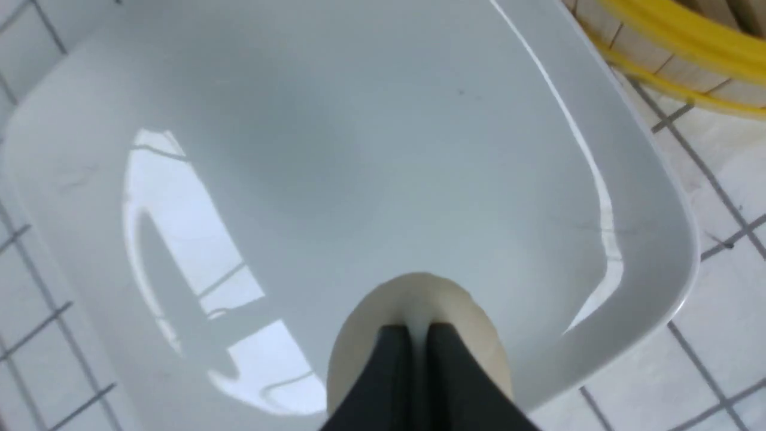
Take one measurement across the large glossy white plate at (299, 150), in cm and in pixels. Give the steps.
Real span ≈ 29.9 cm
Edge pixels: (29, 215), (692, 215)
Span in pixels = 692 - 29 = 663 px
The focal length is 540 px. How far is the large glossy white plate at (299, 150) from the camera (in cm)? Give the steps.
Distance = focal length × real span / span in pixels = 540 × 29.9 / 663 = 24.4 cm
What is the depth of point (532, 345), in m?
0.211
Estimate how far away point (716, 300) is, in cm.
19.7
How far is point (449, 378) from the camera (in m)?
0.091
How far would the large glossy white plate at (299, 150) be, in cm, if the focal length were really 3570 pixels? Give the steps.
Distance = focal length × real span / span in pixels = 3570 × 29.9 / 663 = 161.0 cm
